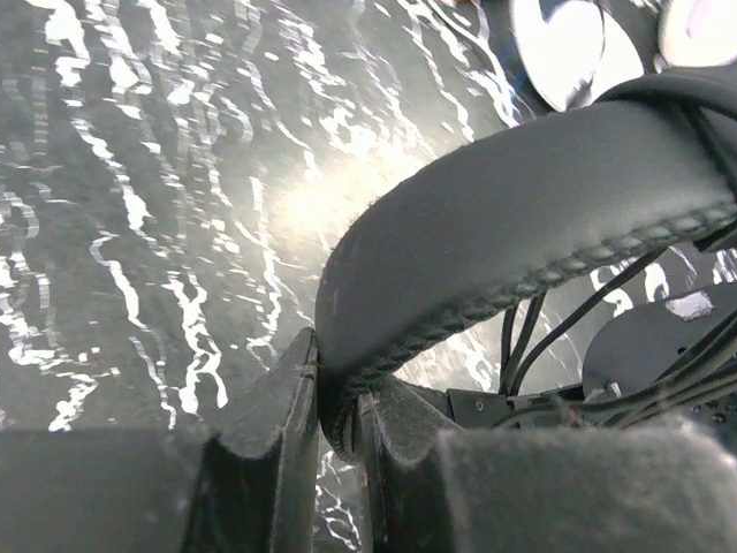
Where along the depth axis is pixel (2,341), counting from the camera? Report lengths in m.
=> Close to 0.384 m.
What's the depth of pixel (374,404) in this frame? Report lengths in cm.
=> Approximately 8.9 cm.
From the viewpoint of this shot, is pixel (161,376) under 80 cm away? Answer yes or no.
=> Yes.
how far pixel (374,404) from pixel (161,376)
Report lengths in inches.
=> They're about 14.2 in apart.
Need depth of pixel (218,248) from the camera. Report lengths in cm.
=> It's roughly 40.7 cm from the lens.
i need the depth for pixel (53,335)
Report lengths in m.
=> Estimated at 0.390 m.
